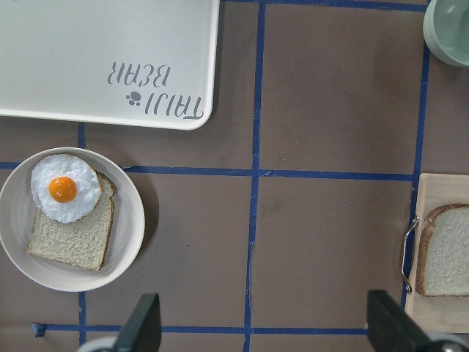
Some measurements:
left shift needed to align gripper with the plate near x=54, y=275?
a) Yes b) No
a) Yes
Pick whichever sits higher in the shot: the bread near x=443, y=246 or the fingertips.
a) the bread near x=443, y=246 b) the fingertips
a) the bread near x=443, y=246
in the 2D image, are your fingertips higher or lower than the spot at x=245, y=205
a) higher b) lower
b) lower
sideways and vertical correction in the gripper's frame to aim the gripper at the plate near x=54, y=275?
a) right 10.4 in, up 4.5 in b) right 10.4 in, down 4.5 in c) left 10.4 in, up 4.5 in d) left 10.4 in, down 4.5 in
d) left 10.4 in, down 4.5 in
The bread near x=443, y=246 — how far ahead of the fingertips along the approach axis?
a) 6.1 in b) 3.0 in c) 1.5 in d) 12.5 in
d) 12.5 in
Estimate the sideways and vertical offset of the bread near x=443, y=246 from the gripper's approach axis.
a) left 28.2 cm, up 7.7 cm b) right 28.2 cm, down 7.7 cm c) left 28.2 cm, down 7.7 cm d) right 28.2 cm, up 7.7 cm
b) right 28.2 cm, down 7.7 cm
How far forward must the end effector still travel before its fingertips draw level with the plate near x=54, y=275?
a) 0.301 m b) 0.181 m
a) 0.301 m
